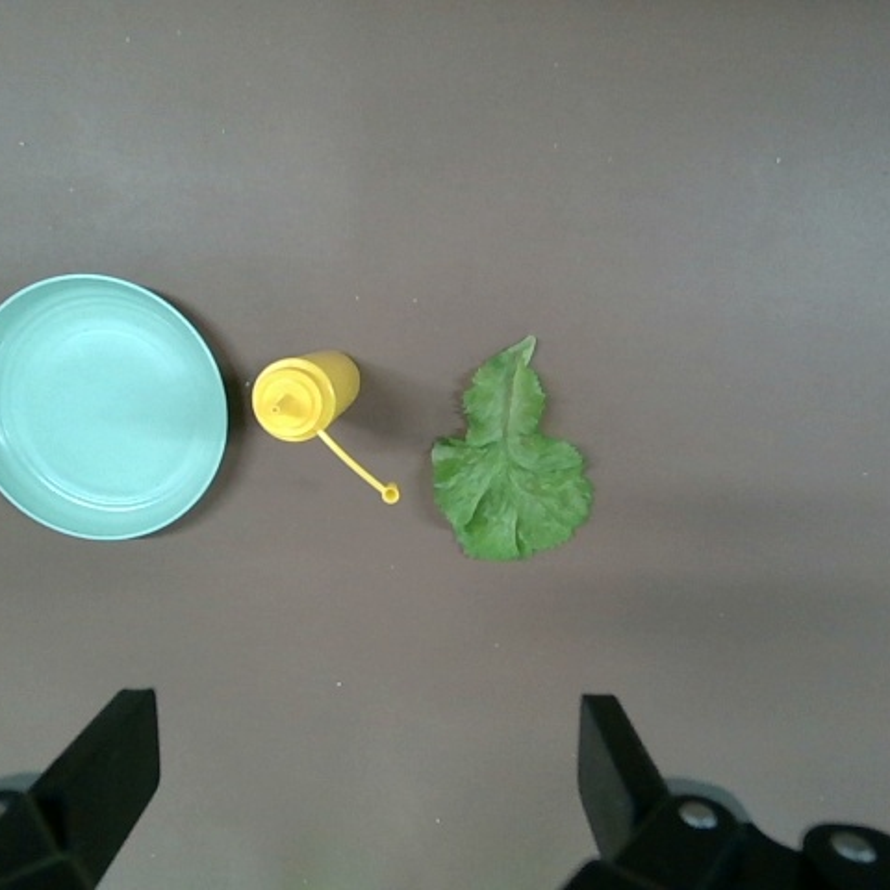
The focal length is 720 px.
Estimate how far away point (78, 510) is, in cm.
55.5
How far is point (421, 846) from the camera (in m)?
0.621
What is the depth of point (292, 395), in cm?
39.4
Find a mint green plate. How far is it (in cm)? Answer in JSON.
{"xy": [91, 384], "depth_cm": 54.4}
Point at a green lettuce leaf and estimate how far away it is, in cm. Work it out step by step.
Position in the image: (512, 483)
Edges: (471, 385), (538, 550)
Size in pixels = sqrt((538 - 471)^2 + (550 - 385)^2) = 178 px
True size: about 13.9 cm
Depth = focal length * true size / size in pixels = 720 * 13.9 / 178 = 56.2 cm
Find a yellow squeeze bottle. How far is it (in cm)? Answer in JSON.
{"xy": [301, 394], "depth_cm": 39.5}
